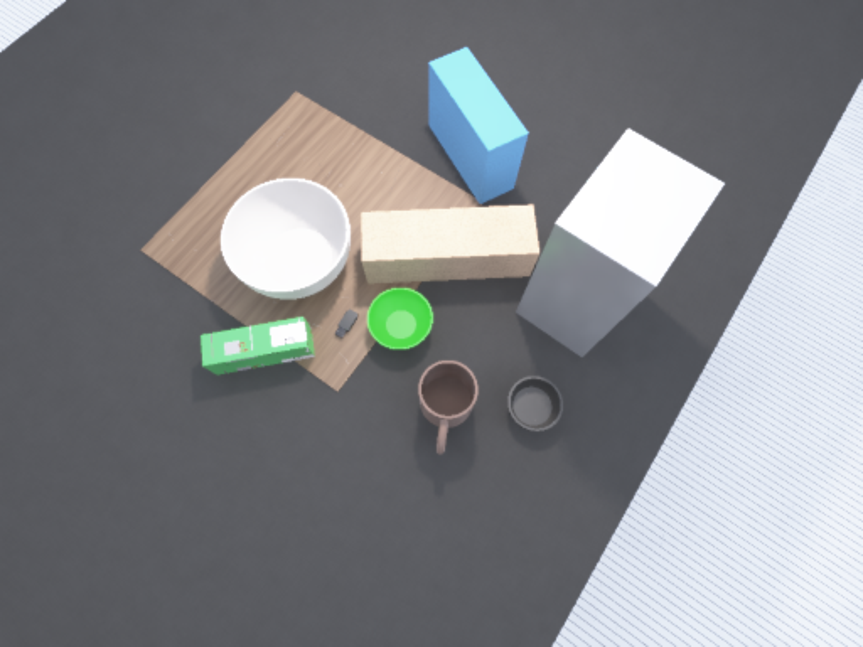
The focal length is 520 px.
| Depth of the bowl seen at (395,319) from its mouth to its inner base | 0.026 m |
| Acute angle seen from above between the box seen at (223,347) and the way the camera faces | 78° |
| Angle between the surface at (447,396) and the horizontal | 0° |
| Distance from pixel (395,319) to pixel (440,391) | 0.116 m |
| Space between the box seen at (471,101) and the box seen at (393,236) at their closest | 0.048 m |
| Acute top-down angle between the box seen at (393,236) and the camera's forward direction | 87° |
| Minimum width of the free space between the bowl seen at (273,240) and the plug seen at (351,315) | 0.043 m |
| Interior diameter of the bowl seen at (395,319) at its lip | 0.081 m |
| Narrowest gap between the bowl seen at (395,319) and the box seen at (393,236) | 0.021 m |
